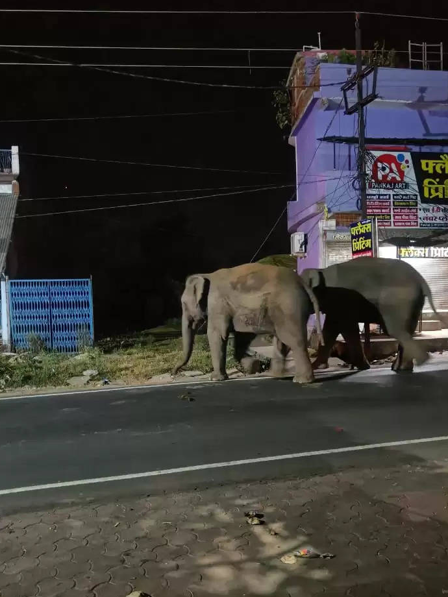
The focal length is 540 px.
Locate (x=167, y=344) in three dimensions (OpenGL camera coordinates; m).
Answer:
(-2.00, -1.64, -18.95)

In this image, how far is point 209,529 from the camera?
4.35 m

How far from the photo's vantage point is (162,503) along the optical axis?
4.97 meters

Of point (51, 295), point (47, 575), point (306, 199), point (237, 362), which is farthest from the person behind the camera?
point (306, 199)

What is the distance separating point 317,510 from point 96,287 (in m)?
24.0

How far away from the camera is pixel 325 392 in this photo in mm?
10194

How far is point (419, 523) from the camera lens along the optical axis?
14.4 ft

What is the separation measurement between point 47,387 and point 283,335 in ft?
23.6

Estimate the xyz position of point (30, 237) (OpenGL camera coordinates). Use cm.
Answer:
(-952, 296, -2662)

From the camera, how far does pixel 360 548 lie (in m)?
3.96

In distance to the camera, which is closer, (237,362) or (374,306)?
(374,306)

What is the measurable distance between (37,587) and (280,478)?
2846mm

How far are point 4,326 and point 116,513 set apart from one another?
15.3 meters

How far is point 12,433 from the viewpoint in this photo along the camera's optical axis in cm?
794

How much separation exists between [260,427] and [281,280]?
7.64 feet

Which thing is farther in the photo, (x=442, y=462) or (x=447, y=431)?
(x=447, y=431)

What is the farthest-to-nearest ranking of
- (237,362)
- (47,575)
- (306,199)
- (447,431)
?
(306,199)
(237,362)
(447,431)
(47,575)

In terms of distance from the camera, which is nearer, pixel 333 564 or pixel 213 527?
pixel 333 564

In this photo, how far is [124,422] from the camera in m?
8.42

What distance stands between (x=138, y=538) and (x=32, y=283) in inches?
581

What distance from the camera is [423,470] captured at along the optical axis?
5.79m

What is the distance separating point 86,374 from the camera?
13657mm

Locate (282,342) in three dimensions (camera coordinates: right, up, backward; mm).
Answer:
(823, -627, -7702)
